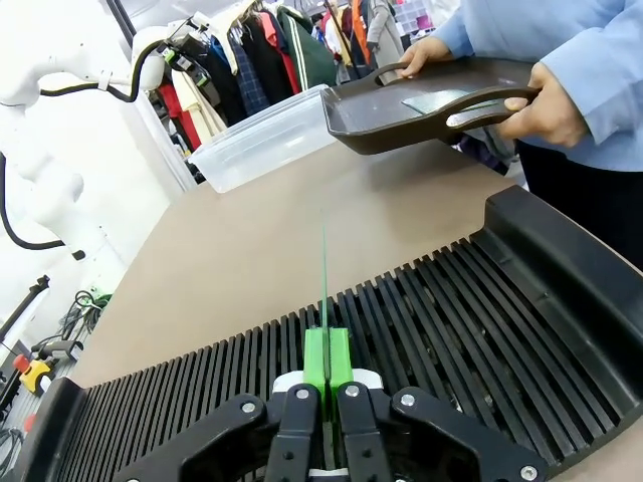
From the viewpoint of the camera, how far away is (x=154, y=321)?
16.02 inches

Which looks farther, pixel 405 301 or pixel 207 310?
pixel 207 310

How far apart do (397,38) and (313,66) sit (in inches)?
64.43

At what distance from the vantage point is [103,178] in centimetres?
173.4

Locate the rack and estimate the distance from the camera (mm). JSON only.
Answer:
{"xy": [482, 321], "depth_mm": 192}

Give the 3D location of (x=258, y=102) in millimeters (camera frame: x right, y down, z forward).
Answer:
(-327, -754, 1751)

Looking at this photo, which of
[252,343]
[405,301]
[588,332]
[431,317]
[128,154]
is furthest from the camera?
[128,154]

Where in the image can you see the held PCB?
(325, 281)

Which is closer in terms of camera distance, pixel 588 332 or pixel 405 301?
pixel 588 332

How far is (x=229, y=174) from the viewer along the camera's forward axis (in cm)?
71.6

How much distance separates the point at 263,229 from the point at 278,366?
0.285m

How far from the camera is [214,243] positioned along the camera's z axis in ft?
1.748

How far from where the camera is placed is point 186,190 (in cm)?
212.6

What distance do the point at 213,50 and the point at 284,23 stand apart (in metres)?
0.404

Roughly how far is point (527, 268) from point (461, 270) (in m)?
0.047

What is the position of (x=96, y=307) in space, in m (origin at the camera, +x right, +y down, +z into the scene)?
(-0.579, 0.152, 0.799)

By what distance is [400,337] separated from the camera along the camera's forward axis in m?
0.212

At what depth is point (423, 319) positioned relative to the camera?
21.3 cm

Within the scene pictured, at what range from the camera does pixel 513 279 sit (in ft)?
0.667
